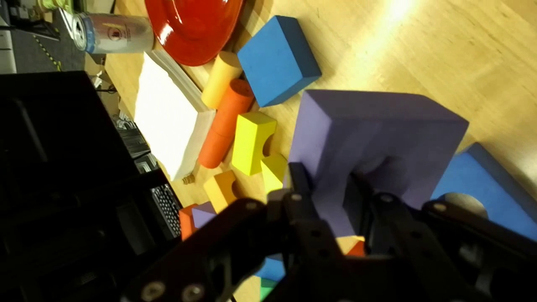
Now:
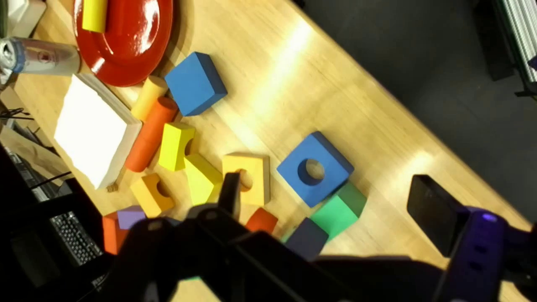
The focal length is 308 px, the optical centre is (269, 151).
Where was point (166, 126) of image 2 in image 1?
[239, 118]
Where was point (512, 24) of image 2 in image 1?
out of view
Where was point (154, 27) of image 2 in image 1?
out of view
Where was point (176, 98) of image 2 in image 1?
[252, 82]
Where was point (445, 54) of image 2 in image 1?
out of view
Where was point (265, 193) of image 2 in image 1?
hidden
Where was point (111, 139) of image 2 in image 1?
[183, 129]
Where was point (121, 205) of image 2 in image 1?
[198, 199]
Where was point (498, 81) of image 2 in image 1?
out of view
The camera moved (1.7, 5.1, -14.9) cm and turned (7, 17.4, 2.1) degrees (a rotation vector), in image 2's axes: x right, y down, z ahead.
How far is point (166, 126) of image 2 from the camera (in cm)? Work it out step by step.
Same point in image 1: (239, 118)
Lens distortion: small
Corrected for the turn = (239, 118) rotated by (-7, -17.4, -2.1) degrees = (138, 158)
Parallax in y = 158 − 126 = 32 px
Pixels from centre = 158 − 151 = 7 px
Depth = (focal length × move down − pixels from centre × move ahead) / parallax = (308 × 5.1 − 7 × (-14.9)) / 32 = (1570.8 − (-104.3)) / 32 = 1675.1 / 32 = 52.3 cm
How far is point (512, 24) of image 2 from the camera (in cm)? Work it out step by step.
Same point in image 1: out of view, so can't triangulate
Estimated depth ≈ 44.6 cm
